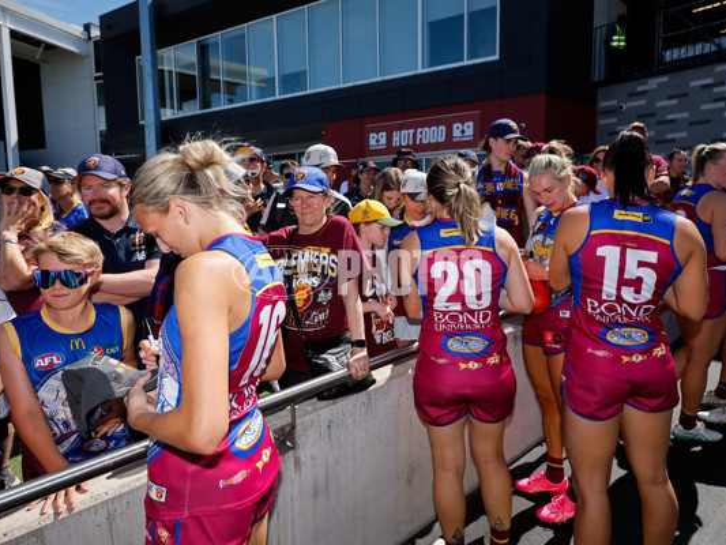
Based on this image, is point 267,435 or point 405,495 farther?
point 405,495

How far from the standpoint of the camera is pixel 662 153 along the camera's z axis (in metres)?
11.8

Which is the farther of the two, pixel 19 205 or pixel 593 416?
pixel 19 205

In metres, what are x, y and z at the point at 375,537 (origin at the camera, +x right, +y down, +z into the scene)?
(0.07, 1.56, 2.92)

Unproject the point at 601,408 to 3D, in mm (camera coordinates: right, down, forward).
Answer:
(1176, 669, 2446)

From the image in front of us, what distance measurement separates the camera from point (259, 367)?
1.54m

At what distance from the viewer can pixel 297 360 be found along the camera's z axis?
10.7ft

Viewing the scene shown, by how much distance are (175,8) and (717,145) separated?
59.5 ft

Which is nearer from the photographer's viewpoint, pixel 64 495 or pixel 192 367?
pixel 192 367

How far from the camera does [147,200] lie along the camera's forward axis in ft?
4.61

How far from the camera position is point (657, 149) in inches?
468

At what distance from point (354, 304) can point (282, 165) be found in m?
6.56

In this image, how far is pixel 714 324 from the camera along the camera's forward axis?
4.11 metres

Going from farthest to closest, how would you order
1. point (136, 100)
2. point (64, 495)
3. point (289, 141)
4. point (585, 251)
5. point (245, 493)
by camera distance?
point (136, 100) > point (289, 141) > point (585, 251) > point (64, 495) > point (245, 493)

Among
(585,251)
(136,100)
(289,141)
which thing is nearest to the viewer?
(585,251)

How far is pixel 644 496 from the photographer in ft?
8.21

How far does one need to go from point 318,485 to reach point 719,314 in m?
3.60

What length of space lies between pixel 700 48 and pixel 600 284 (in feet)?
47.2

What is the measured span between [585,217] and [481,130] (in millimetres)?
10734

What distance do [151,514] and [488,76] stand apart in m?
12.7

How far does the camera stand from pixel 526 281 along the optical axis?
2653 millimetres

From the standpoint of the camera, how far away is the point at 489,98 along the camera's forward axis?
12327mm

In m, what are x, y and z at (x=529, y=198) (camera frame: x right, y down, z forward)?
(1.63, -0.73, 4.85)
